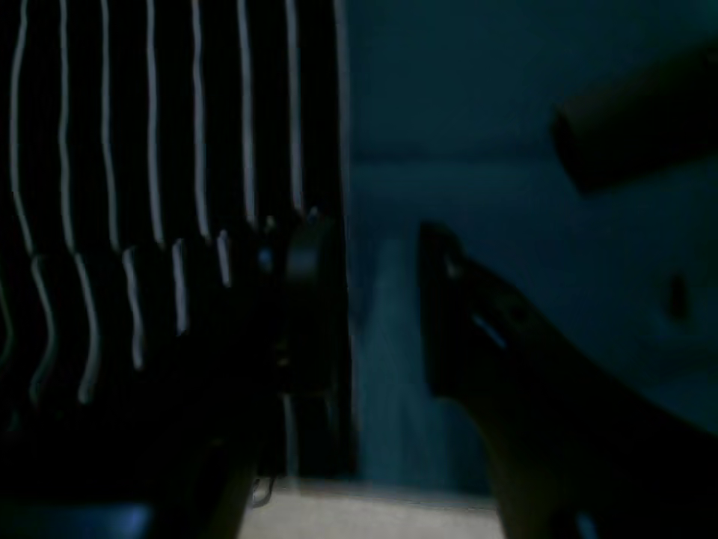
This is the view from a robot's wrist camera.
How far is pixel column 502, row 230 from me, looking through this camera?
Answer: 202 millimetres
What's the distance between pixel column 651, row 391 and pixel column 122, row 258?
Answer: 279 millimetres
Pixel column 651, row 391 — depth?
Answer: 193 millimetres
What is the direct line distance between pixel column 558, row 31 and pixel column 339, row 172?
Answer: 129 millimetres
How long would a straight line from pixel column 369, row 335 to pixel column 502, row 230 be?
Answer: 85 millimetres
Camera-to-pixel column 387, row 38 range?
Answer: 209 millimetres
